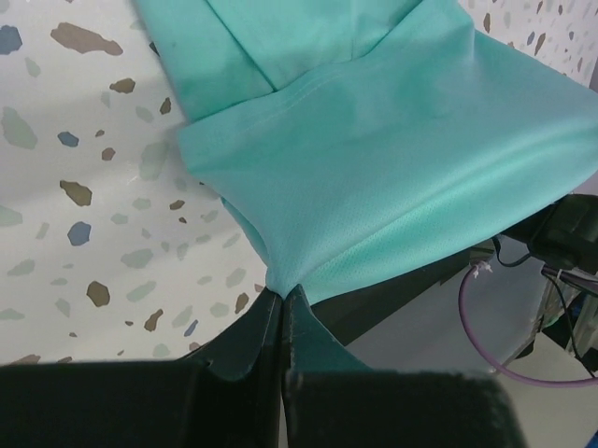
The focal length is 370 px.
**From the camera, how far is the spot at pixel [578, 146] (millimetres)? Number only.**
203

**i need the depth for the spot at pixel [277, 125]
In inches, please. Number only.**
8.6

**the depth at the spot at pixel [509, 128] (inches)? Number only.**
7.4

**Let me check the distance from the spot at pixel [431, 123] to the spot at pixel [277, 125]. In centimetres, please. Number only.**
8.7

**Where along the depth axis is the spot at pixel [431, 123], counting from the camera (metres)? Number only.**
0.190

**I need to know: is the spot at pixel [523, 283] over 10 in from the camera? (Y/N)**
Y.

